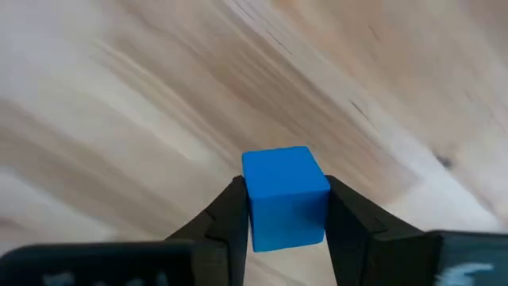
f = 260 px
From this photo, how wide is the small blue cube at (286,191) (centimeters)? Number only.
2.8
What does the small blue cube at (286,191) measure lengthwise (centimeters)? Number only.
4.0
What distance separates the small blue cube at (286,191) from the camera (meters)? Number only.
0.088
